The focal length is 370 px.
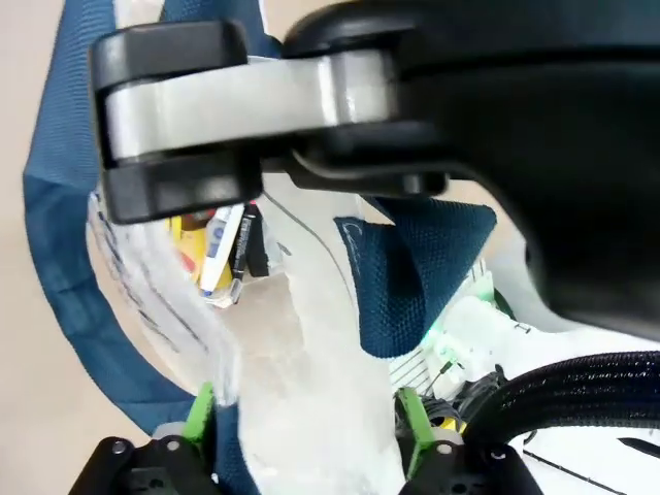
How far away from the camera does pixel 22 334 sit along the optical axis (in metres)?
0.271

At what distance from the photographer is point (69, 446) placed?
1.053ft

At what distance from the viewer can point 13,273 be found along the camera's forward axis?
0.256 meters

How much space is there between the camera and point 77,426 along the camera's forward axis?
0.322 m

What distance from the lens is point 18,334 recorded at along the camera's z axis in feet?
0.882

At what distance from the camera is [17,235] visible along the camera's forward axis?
0.248 m
